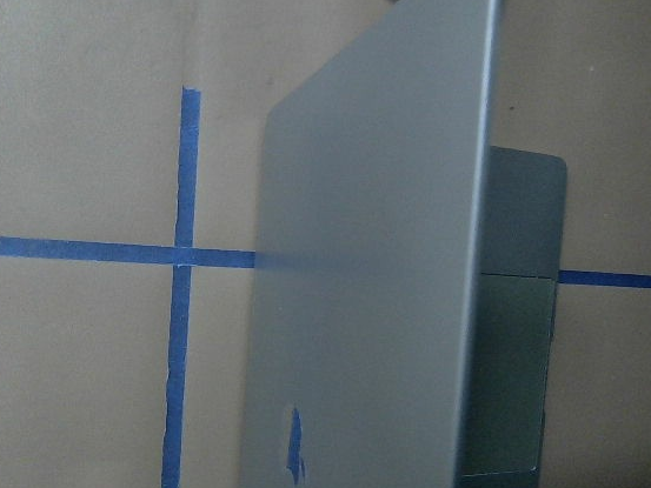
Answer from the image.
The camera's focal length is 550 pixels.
Of the point at 646,195 and the point at 219,412, the one nearer the lens is the point at 219,412.
The z-distance from the camera to the point at 171,44 is 29.4 cm.
The picture puts the point at 17,274 at a depth of 27.1 cm.
Of the point at 556,78 and the point at 159,458, nearest the camera position is the point at 159,458.
Relative to the camera, the point at 265,132 sits at a depth of 30.9 cm.
